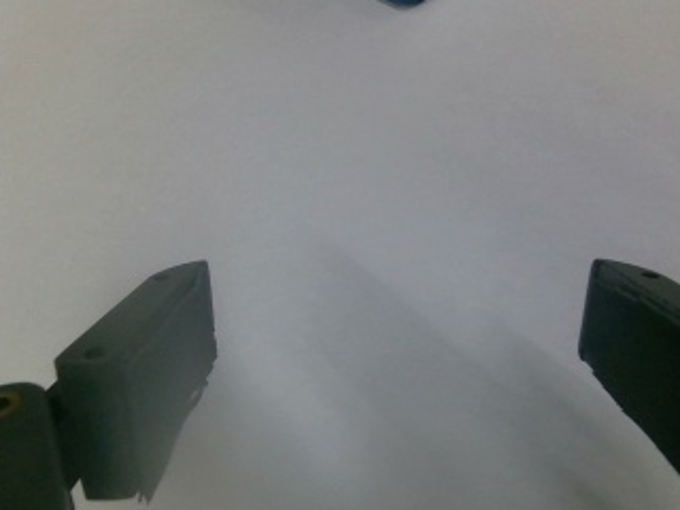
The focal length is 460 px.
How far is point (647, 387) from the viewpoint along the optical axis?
76 millimetres

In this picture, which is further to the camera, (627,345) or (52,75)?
(52,75)

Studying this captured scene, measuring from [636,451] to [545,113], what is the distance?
10.7 cm

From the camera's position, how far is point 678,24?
16.2cm

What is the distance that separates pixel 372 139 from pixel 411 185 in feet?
0.080

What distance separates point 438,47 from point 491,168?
2.37 inches

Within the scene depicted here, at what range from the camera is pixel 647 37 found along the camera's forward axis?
16.2 centimetres

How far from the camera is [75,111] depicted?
0.648 ft

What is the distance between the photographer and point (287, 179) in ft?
0.535

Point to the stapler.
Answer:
(398, 3)

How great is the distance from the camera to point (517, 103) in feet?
0.524

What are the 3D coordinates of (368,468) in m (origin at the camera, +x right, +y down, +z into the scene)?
(0.008, 0.055, 0.119)

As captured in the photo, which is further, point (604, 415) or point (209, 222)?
point (209, 222)

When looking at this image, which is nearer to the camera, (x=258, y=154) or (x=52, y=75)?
(x=258, y=154)

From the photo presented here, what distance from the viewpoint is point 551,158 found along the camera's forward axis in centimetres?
14.8

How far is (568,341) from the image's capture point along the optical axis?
0.405 feet

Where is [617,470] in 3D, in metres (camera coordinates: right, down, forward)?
(0.067, 0.052, 0.109)
